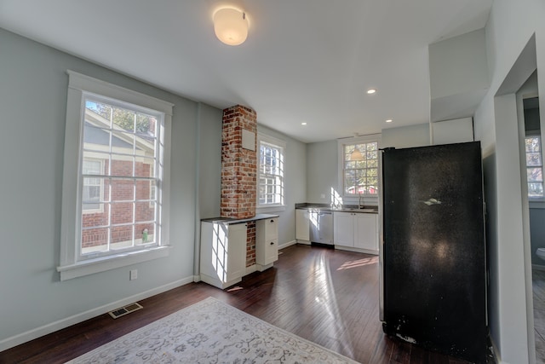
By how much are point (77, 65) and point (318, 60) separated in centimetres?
259

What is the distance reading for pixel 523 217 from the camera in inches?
64.7

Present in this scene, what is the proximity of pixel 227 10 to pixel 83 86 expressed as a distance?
73.6 inches

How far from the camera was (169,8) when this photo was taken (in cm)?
174

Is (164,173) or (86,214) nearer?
(86,214)

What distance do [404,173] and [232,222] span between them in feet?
7.46

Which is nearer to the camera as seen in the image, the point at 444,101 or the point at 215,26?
the point at 215,26

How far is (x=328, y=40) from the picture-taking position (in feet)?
6.91

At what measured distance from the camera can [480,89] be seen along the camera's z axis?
190 centimetres

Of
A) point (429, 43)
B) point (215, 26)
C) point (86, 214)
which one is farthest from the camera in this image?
point (86, 214)

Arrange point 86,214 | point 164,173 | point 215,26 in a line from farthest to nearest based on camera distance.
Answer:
point 164,173
point 86,214
point 215,26

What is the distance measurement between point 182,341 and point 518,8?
3.40 meters

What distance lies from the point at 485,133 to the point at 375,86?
1.44 meters

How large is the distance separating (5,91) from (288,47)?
2593mm

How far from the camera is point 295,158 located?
6.14m

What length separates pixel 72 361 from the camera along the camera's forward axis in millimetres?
1837

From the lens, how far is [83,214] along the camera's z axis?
2498mm

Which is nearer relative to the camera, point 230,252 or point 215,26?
point 215,26

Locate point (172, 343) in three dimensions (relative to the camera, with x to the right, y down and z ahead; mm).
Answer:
(-907, 1467, 2051)

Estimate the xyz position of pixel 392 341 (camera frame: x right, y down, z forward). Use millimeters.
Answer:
(1118, 1488, 2113)

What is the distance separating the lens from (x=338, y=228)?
547cm

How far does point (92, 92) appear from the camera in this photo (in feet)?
8.25

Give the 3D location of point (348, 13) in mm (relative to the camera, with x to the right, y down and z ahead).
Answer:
(601, -1330, 1783)
